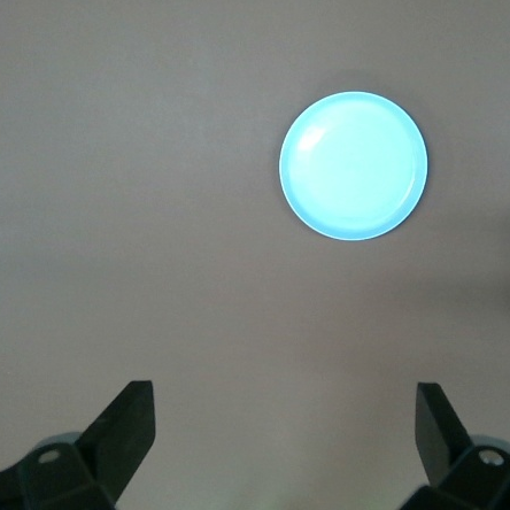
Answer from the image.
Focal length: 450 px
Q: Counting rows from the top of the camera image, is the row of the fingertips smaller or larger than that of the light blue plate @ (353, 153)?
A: The row number is larger for the fingertips.
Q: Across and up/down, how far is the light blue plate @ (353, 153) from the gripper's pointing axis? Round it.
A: Move the gripper 6 cm to the right and 14 cm up.
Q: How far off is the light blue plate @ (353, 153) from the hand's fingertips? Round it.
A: Estimated at 44 cm.
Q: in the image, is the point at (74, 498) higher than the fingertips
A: No.
